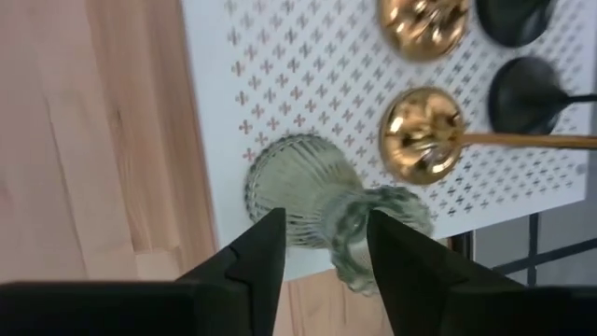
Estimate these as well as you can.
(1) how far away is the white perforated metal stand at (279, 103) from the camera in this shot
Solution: I'd say 175 mm.
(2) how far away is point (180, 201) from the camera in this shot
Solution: I'd say 312 mm.
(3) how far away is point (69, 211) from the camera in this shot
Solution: I'd say 282 mm.
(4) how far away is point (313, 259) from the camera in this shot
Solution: I'd say 196 mm.
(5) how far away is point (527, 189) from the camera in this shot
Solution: I'd say 249 mm.
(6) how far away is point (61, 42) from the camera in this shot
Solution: I'd say 264 mm.
